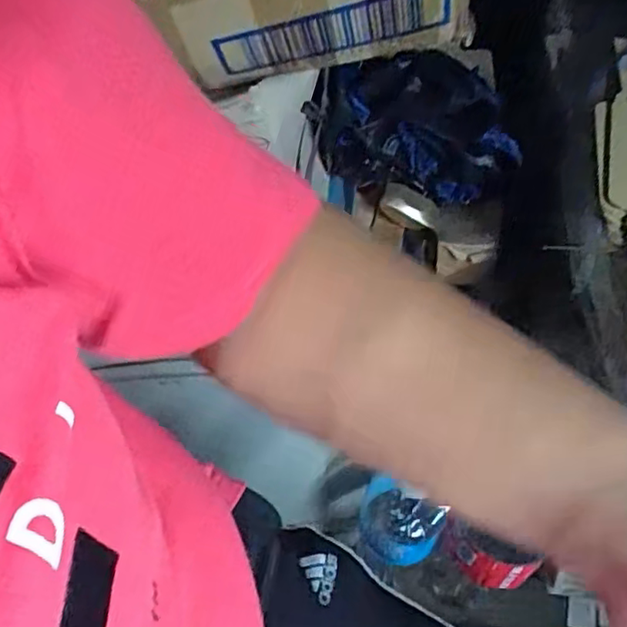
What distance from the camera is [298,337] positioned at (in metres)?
0.234

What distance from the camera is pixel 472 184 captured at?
540 mm

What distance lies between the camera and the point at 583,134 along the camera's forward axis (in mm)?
492

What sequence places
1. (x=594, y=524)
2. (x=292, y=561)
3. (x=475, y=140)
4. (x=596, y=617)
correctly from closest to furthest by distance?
1. (x=594, y=524)
2. (x=292, y=561)
3. (x=475, y=140)
4. (x=596, y=617)

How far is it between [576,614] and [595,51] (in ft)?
1.944

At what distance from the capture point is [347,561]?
1.076 ft

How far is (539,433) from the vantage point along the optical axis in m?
0.211

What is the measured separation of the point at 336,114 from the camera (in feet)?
1.646

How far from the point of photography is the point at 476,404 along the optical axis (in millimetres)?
226

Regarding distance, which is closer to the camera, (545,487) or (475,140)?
(545,487)

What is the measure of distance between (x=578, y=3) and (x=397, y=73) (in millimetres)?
300

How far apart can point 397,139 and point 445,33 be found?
95mm

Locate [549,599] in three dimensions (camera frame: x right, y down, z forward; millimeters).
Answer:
(263, 319, 687)

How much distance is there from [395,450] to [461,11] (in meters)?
0.337

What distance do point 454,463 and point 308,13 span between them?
308 millimetres

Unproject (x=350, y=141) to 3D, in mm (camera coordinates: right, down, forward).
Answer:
(32, -146, 524)

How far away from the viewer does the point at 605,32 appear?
0.601 m

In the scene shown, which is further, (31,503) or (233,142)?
(233,142)

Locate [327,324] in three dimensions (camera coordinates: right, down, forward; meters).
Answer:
(0.005, 0.004, 0.228)

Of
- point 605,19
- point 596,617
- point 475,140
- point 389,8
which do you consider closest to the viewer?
point 389,8

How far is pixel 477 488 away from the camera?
0.738 ft

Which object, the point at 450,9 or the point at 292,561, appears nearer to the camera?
the point at 292,561

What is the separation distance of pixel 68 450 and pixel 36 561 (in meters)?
0.023
